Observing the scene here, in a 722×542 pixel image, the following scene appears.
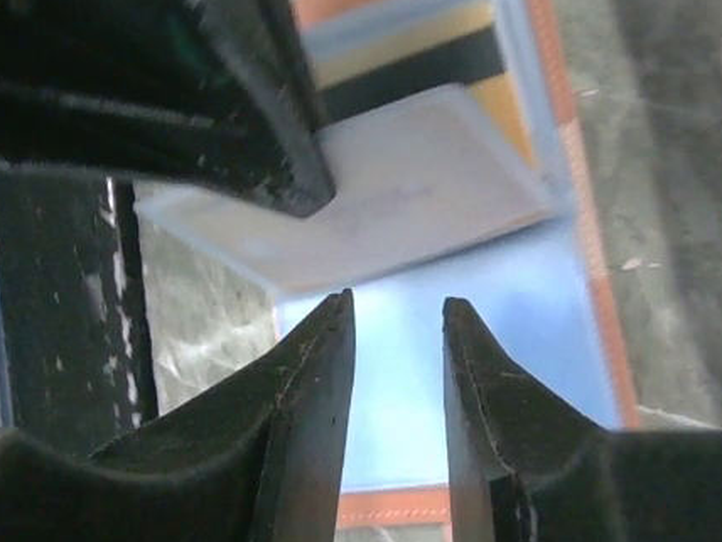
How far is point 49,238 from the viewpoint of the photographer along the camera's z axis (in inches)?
10.91

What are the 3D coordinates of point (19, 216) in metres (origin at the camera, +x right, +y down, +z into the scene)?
(-0.127, -0.021, 0.283)

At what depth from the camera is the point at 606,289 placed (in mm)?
193

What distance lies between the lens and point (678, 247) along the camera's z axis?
7.23 inches

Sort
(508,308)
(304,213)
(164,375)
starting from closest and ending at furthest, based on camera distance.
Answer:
(304,213) → (508,308) → (164,375)

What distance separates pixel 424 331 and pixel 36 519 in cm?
17.4

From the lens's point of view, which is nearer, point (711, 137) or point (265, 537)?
point (265, 537)

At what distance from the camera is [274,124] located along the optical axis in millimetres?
139

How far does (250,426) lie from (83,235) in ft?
0.69

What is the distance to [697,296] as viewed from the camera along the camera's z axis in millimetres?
183

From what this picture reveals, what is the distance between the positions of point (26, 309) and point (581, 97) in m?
0.21

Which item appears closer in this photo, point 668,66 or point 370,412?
point 668,66

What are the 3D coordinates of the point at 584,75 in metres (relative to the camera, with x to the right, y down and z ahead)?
(0.060, -0.053, 0.190)

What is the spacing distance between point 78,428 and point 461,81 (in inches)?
7.34

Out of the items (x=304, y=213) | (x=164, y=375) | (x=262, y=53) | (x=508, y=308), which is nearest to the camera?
(x=262, y=53)

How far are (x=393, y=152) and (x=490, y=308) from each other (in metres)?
0.06

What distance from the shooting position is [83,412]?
0.28 metres

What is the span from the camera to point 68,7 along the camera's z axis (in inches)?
4.58

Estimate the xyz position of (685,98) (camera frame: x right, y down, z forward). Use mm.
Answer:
(84, -44, 180)

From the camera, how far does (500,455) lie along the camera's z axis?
6.9cm

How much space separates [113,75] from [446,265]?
110 millimetres

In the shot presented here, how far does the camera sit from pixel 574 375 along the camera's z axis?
0.646ft

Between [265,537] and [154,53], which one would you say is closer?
[265,537]
